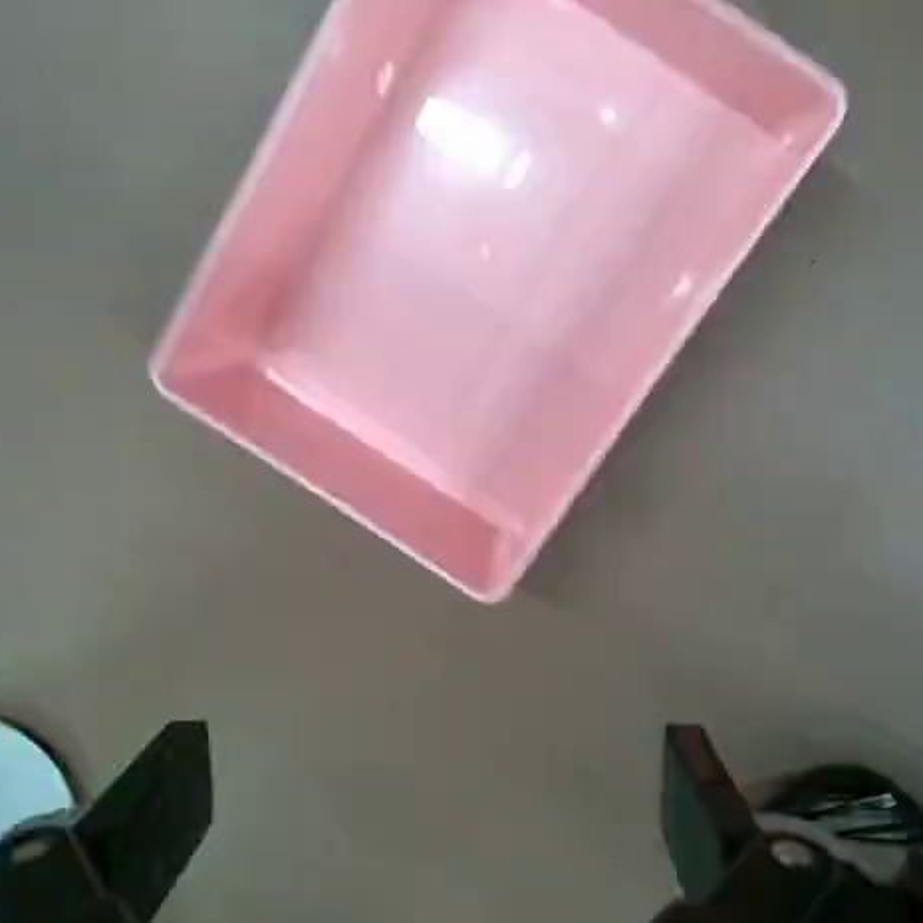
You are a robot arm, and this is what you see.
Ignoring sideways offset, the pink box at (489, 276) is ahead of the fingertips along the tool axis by 36.0 cm.
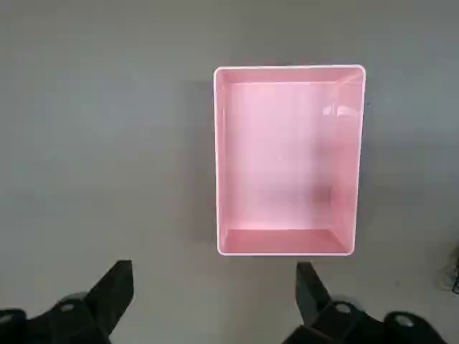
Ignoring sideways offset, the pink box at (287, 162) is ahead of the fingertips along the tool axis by 41.6 cm.
